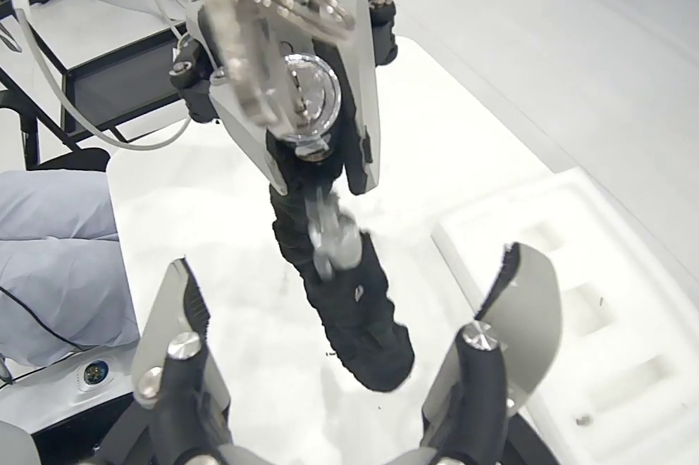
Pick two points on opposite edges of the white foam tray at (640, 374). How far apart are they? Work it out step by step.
Actual span ≈ 30.7 cm
Edges: (502, 194), (667, 446)
Span in pixels = √((667 - 502)² + (446 - 194)²) = 301 px
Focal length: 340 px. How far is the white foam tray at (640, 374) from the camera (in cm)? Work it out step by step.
Distance from the camera = focal length × actual span / span in pixels = 340 × 30.7 / 301 = 34.7 cm
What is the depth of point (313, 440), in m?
0.352
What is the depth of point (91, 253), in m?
0.575
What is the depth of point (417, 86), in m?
0.571
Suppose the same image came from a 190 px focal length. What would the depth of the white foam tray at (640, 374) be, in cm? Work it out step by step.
Distance from the camera = focal length × actual span / span in pixels = 190 × 30.7 / 301 = 19.4 cm
